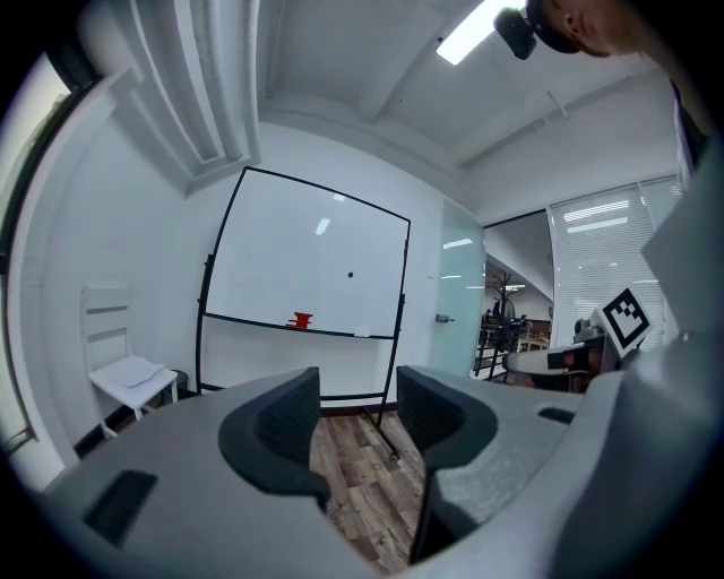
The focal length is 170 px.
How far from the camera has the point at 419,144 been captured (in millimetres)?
1917

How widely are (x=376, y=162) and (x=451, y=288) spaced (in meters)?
1.575

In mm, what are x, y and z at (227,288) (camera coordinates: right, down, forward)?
(-708, 15, 787)

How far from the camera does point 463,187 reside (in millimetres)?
2192

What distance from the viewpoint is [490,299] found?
2167mm

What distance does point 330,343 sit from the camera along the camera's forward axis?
1300 mm

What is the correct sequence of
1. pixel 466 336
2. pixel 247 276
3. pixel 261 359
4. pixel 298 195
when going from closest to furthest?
pixel 247 276 < pixel 298 195 < pixel 261 359 < pixel 466 336

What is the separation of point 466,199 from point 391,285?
2.148m

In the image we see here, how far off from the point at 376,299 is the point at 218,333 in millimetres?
1153

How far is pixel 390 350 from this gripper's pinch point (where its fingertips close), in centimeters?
150.4

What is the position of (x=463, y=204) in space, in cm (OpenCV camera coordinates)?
(147.7, -117.9, 210.7)

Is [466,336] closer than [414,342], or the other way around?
[414,342]

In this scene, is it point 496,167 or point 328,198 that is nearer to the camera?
point 328,198

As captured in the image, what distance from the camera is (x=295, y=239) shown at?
934 mm

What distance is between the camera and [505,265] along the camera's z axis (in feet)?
7.918

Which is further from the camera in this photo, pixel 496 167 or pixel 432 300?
pixel 496 167

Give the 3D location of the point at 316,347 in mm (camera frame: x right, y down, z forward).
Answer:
(-339, 476, 1257)

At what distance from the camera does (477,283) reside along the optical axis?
6.349 feet

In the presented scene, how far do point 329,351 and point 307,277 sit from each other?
66.0 cm

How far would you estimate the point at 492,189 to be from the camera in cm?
195.1

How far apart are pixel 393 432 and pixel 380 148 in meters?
2.850

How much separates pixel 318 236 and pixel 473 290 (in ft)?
6.279

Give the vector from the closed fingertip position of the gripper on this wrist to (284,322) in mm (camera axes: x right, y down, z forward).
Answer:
(-429, 152, 789)

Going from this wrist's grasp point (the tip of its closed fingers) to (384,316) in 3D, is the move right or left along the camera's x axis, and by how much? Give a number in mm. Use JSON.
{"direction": "right", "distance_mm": 154}

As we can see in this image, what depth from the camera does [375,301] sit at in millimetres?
1119

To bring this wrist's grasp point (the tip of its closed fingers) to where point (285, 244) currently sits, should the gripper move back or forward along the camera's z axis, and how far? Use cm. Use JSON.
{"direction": "forward", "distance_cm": 80.1}

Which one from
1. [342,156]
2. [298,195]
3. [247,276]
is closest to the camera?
[247,276]
